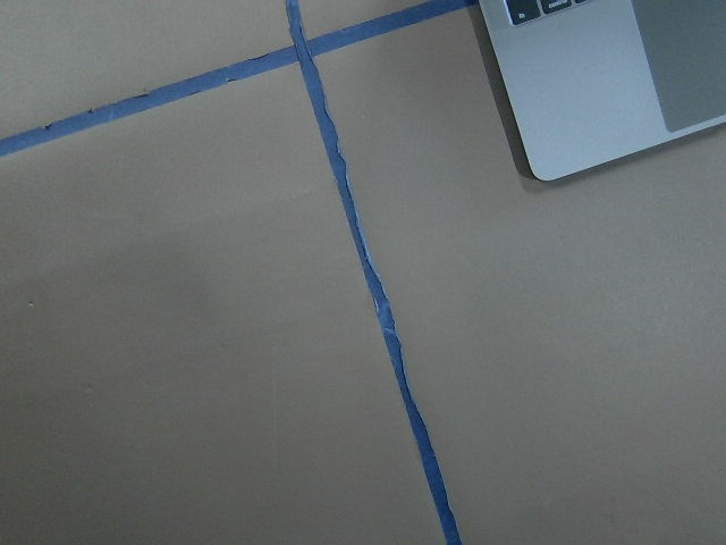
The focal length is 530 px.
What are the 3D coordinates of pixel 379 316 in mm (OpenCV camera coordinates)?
(10, 26, 333)

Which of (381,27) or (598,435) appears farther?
(598,435)

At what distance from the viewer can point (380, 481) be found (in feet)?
1.126

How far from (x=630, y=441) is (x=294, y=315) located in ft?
0.761

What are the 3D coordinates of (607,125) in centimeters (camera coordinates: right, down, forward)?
(14.7, -9.0, 31.8)

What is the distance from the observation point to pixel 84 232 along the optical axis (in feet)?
1.074

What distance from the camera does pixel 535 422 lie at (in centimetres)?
34.0

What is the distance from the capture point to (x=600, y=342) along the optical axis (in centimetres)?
33.5

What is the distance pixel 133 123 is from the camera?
321 millimetres

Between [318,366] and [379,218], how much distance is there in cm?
10.1

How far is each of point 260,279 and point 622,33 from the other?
0.264m

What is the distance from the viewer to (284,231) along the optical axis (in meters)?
0.328

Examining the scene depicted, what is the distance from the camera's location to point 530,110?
31.7cm

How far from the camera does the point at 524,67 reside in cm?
31.5

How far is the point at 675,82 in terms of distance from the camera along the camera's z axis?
31.6 cm

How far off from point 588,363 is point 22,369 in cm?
36.1

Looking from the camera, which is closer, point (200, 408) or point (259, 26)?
point (259, 26)

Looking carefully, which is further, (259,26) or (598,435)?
(598,435)

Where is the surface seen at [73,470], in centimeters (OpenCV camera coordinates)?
(-18.8, 12.7, 34.1)

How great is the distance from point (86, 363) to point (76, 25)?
207 mm

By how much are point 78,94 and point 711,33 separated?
38.3 centimetres
